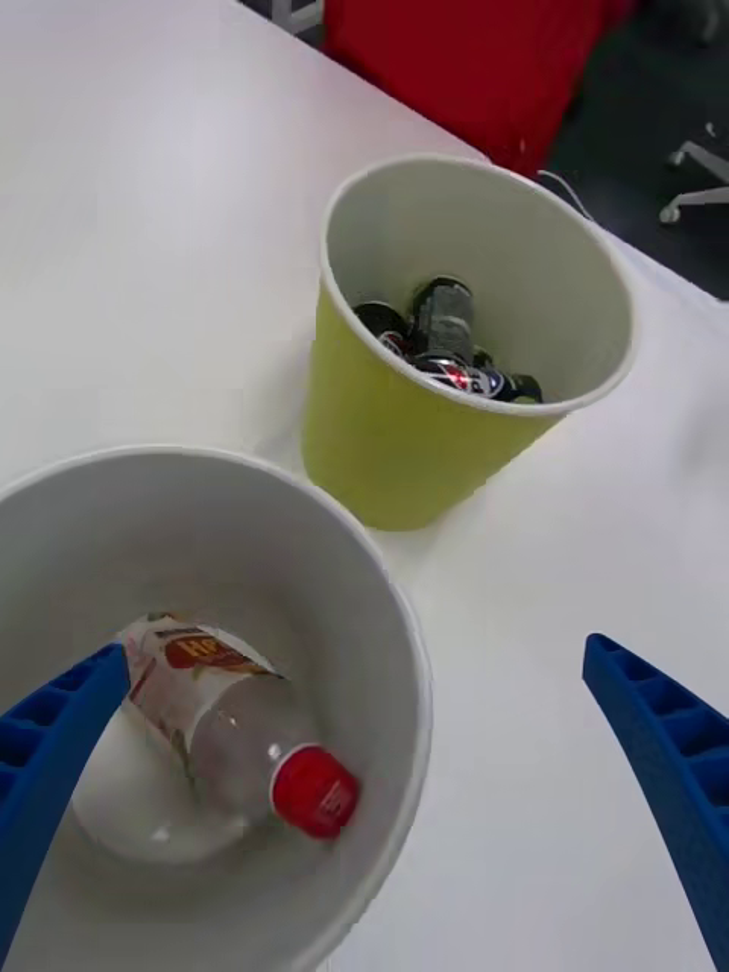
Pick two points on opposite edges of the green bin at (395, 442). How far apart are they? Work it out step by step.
Actual size ≈ 18.9 cm
Edge pixels: (316, 334), (631, 364)
Apparent size = √((631 − 316)² + (364 − 334)²) = 316 px
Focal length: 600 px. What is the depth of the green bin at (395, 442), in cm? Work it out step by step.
Distance from the camera = focal length × actual size ÷ apparent size = 600 × 18.9 ÷ 316 = 35.9 cm
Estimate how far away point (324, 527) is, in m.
0.276
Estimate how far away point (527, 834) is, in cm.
43.5
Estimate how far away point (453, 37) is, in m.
0.795
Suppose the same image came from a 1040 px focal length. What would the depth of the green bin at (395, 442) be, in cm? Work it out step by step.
Distance from the camera = focal length × actual size ÷ apparent size = 1040 × 18.9 ÷ 316 = 62.2 cm
